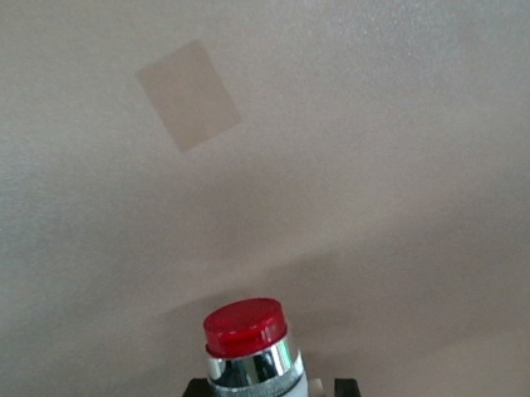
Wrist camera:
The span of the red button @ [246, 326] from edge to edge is 22 millimeters.
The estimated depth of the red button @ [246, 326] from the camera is 135 millimeters.
